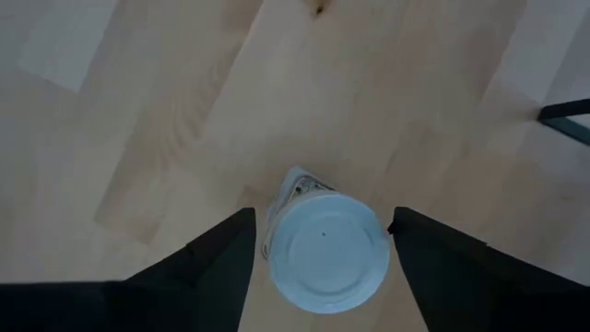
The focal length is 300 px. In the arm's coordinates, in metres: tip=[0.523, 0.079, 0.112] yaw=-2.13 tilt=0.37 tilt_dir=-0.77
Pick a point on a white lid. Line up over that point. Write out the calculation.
White lid: at (322, 251)
Where the gripper would land: (326, 217)
Error right in the picture: about -0.002 m
Error up in the picture: about -0.010 m
Picture right, in the arm's axes = (cos(yaw), sin(yaw)) = (cos(-2.13), sin(-2.13)) = (-0.531, -0.848)
Picture up, in the arm's axes = (-sin(yaw), cos(yaw)) = (0.848, -0.531)
Move = error right * picture right + error up * picture up = -0.002 * (-0.531, -0.848) + (-0.010) * (0.848, -0.531) = (-0.007, 0.007) m
Goal = tip + move = (0.523, 0.079) + (-0.007, 0.007) = (0.516, 0.086) m
Distance to move = sqrt((-0.007)^2 + 0.007^2) = 0.010 m
Lined up already (within 0.02 m)? 0.010 < 0.02, so yes
